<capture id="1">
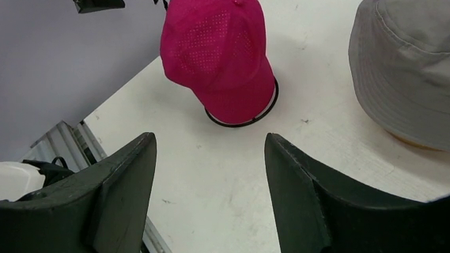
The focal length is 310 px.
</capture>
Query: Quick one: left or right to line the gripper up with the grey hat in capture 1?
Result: right
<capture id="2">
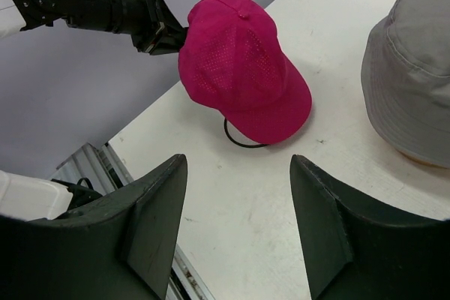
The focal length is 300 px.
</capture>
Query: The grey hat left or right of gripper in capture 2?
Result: right
